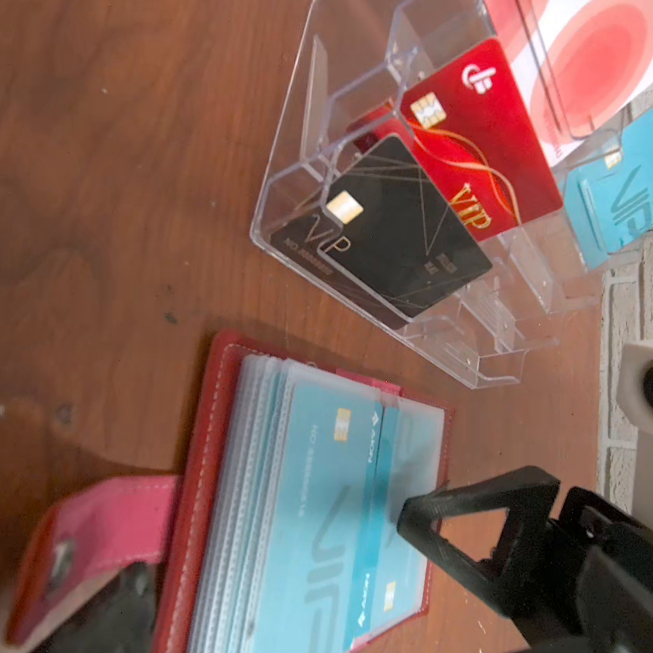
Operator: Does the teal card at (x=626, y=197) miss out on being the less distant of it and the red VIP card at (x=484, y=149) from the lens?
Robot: yes
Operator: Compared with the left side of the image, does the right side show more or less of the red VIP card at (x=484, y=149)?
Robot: more
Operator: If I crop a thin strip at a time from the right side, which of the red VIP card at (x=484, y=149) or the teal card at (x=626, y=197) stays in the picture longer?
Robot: the red VIP card
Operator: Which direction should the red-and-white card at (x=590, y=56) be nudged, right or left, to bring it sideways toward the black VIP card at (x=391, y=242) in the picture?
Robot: left
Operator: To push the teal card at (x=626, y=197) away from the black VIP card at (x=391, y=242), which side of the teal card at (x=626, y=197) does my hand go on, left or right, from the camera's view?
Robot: left
